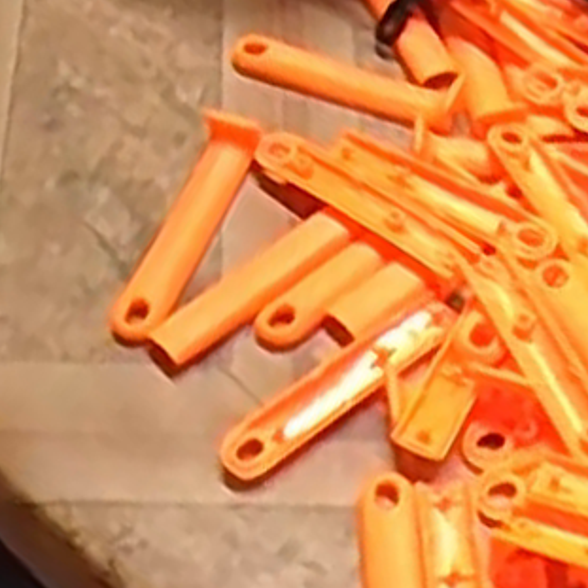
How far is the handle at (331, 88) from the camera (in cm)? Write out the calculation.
Edges: (230, 55), (452, 110)
Physical span ≈ 7.1 cm
Apparent span = sqrt((452 - 230)^2 + (110 - 55)^2) = 229 px
Focal length ≈ 1360 px
Distance from the camera = focal length * physical span / apparent span = 1360 * 7.1 / 229 = 42.2 cm
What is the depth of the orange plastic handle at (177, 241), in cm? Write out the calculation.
Edges: (239, 117), (131, 344)
Physical span ≈ 7.3 cm
Apparent span = sqrt((239 - 131)^2 + (344 - 117)^2) = 251 px
Distance from the camera = focal length * physical span / apparent span = 1360 * 7.3 / 251 = 39.6 cm
